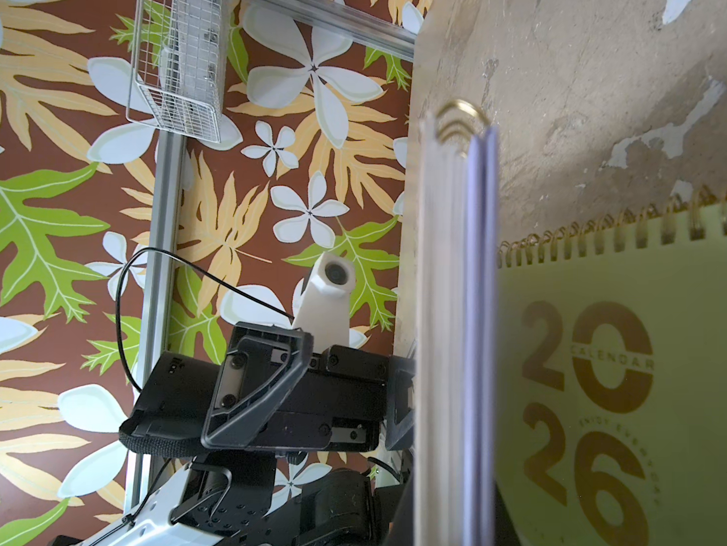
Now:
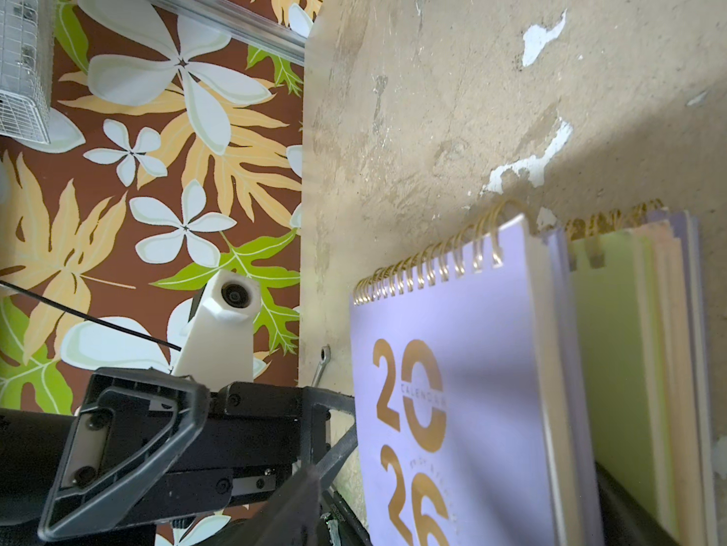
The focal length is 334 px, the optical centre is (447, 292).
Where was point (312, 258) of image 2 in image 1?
[412, 242]
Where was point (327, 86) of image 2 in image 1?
[434, 77]
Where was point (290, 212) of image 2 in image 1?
[393, 200]
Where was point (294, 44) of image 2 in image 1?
[405, 41]
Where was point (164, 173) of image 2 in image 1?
[296, 165]
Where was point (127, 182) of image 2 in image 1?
[269, 173]
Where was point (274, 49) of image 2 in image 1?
[387, 48]
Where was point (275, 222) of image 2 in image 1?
[380, 209]
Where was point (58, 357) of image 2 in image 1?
[218, 314]
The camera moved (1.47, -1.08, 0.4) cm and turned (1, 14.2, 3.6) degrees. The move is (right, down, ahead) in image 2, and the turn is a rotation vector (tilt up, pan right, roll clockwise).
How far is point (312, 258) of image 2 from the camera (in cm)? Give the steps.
In image 1: (412, 242)
Lens distortion: small
Corrected for the turn = (412, 242) rotated by (-1, -14.2, -3.6) degrees = (321, 250)
Shift in x = 321 - 312 = 9 px, too small to triangulate
Depth by eye ≈ 57.0 cm
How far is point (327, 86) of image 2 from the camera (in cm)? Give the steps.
In image 1: (434, 77)
Lens distortion: small, but non-square pixels can throw off triangulation
Depth by eye ≈ 52.4 cm
